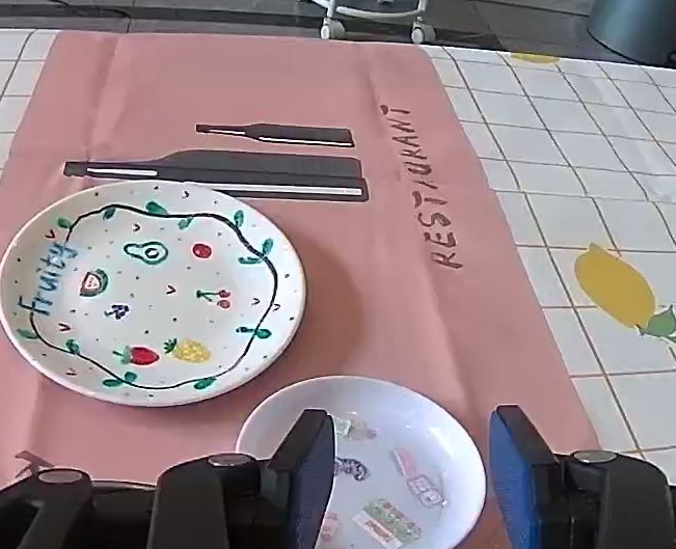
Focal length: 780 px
1. Please compute the straight-line distance between the point at (197, 316) and the point at (81, 411).
Options: 4.1 centimetres | 2.4 centimetres | 7.3 centimetres
7.3 centimetres
2. I need to know which is nearer the camera, the point at (551, 103) or the point at (316, 152).
Options: the point at (551, 103) | the point at (316, 152)
the point at (316, 152)
3. What's the z-distance of the point at (167, 156) from the camera?
Options: 201.8 centimetres | 21.1 centimetres | 44.7 centimetres | 95.0 centimetres
44.7 centimetres
4. The point at (552, 479) — depth?
Options: 17.9 centimetres | 10.8 centimetres
10.8 centimetres
5. Estimate the camera's range to the point at (81, 411).
Options: 51.0 centimetres | 31.4 centimetres
31.4 centimetres
